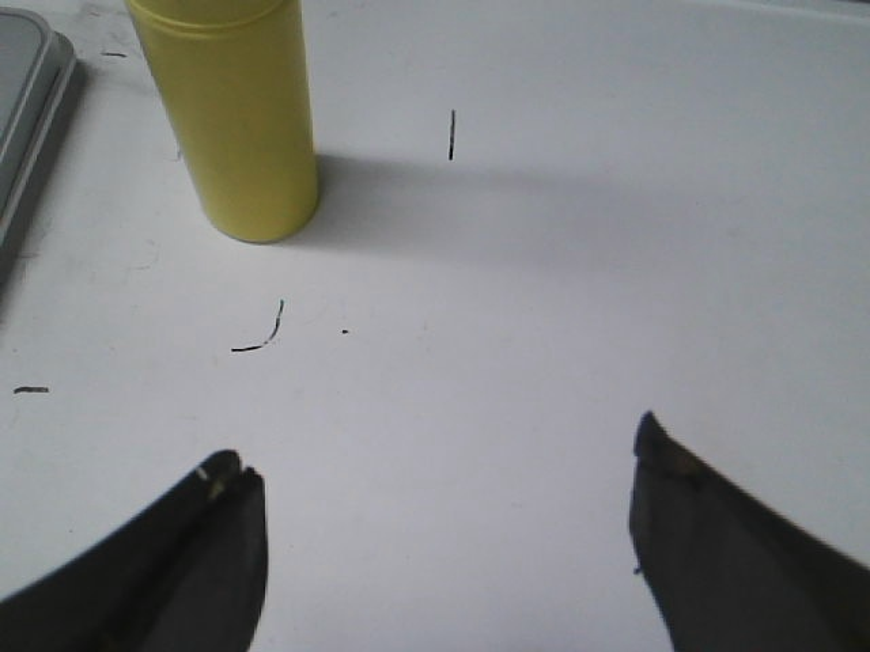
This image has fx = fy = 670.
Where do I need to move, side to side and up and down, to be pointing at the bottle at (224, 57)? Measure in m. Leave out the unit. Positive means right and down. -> -0.080, -0.071
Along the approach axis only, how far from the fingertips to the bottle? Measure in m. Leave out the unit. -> 0.168
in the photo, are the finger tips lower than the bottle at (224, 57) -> yes
